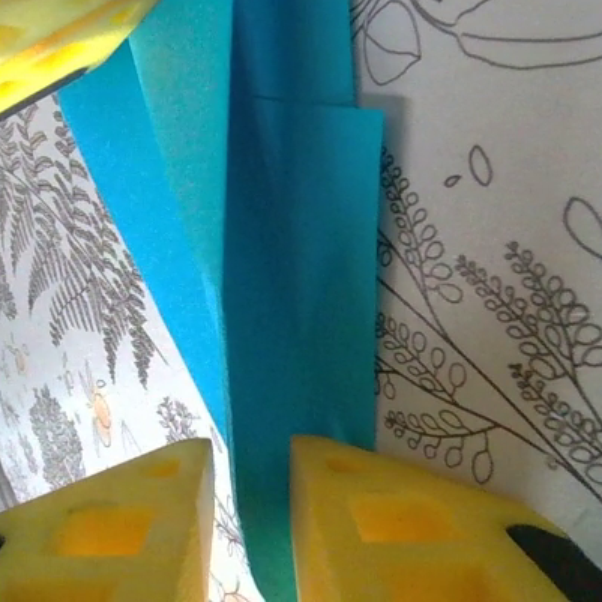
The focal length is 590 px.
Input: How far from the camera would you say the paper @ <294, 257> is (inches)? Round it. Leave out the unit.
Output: 3
